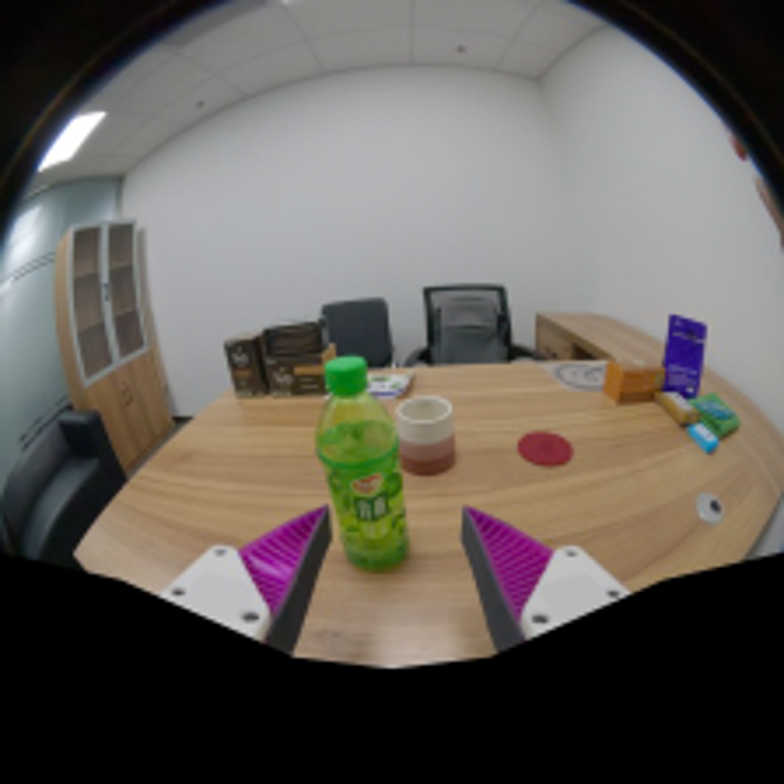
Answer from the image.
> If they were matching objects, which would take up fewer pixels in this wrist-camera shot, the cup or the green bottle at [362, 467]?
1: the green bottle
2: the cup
2
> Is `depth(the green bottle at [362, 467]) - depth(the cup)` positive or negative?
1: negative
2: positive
1
